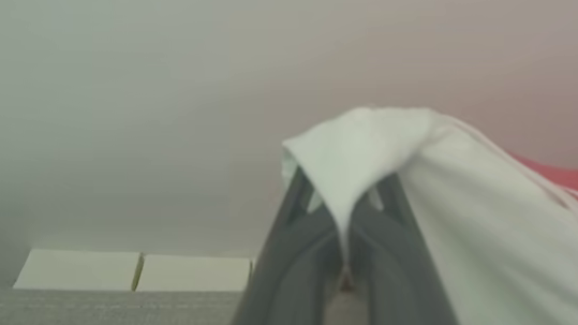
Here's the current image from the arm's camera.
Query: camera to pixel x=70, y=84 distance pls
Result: approx. 365 mm
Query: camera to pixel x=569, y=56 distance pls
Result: approx. 303 mm
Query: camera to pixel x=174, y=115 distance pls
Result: approx. 377 mm
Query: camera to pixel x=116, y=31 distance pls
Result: approx. 337 mm
